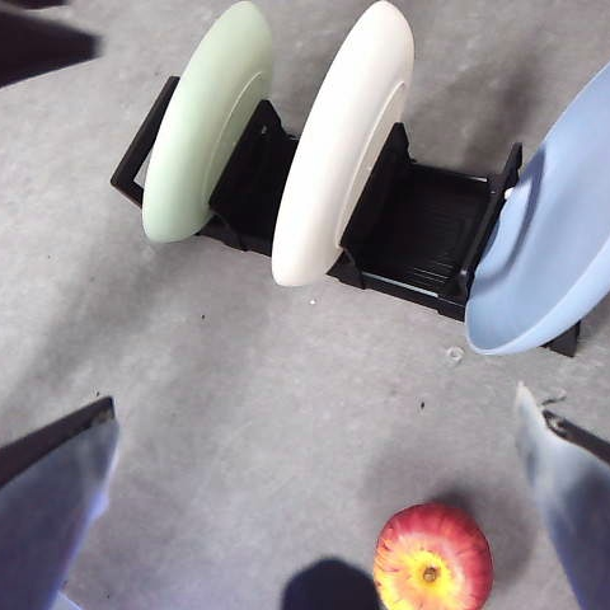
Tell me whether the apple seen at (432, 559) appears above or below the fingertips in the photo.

below

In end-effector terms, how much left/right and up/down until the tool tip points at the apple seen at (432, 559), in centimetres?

right: 6.3; down: 18.3

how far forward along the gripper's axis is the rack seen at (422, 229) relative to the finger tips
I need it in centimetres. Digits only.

33.8

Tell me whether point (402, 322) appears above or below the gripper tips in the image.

above

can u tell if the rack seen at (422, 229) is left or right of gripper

right

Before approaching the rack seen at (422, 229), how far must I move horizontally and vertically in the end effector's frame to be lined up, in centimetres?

right: 8.2; down: 4.0

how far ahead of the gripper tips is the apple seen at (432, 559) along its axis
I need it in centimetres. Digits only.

13.8

